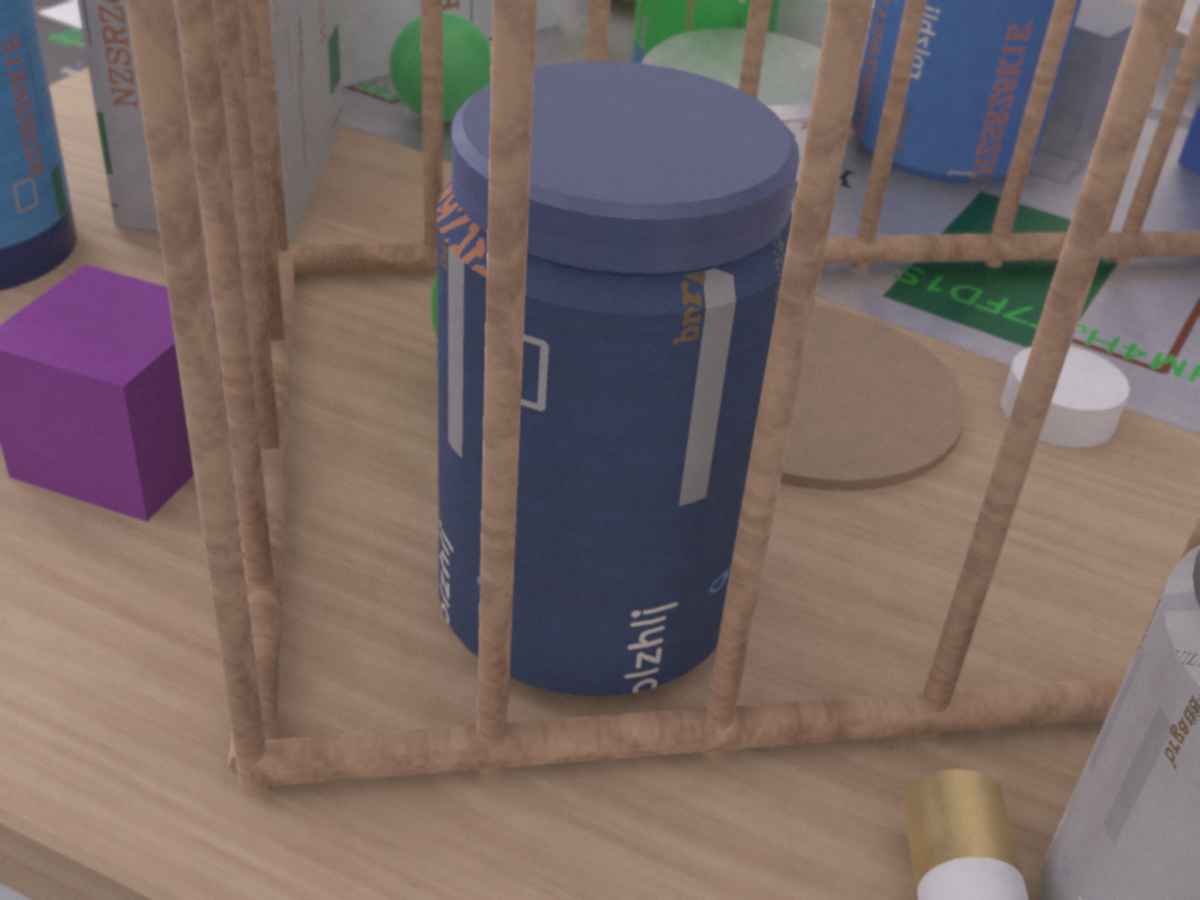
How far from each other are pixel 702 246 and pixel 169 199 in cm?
9.3

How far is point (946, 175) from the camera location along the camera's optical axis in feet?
1.776

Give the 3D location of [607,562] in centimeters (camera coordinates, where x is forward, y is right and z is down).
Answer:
(28.7, 0.2, 2.4)

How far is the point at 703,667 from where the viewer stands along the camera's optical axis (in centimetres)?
33.0

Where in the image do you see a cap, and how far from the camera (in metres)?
[1076, 399], 0.407 metres

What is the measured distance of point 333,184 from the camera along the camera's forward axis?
512 millimetres

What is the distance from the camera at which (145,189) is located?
46.5cm

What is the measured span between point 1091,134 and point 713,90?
0.369 metres

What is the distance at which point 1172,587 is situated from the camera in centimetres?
23.5

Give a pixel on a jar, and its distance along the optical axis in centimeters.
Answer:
(615,366), 25.6 centimeters

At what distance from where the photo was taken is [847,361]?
17.04 inches

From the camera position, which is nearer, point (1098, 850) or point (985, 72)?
point (1098, 850)

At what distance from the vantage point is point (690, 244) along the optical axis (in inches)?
9.68

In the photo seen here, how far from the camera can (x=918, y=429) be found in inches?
16.00

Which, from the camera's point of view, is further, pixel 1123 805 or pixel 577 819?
pixel 577 819

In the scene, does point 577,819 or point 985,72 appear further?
point 985,72

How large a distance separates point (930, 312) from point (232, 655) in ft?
0.945

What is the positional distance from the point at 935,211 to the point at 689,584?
0.282m

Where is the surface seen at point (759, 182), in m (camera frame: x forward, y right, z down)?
(0.251, 0.029, -0.049)
